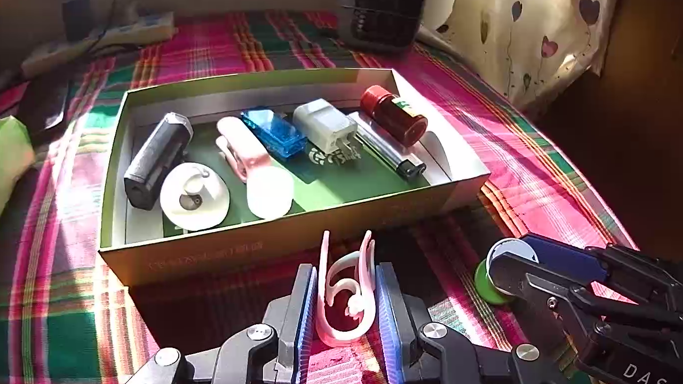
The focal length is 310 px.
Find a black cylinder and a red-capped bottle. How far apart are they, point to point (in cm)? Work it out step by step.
Black cylinder: at (157, 164), depth ≈ 15.8 cm
Red-capped bottle: at (393, 116), depth ≈ 23.8 cm
Offset across the image ≈ 15.7 cm
Depth offset = 23.8 - 15.8 = 8.0 cm
Distance = √(offset across the image² + depth offset²) = √(15.7² + 8.0²) = 17.6 cm
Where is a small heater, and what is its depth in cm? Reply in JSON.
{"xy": [384, 6], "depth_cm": 35.7}
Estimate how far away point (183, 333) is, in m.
0.12
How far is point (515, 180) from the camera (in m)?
0.26
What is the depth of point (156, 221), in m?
0.16
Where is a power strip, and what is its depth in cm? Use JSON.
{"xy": [140, 29], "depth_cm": 30.8}
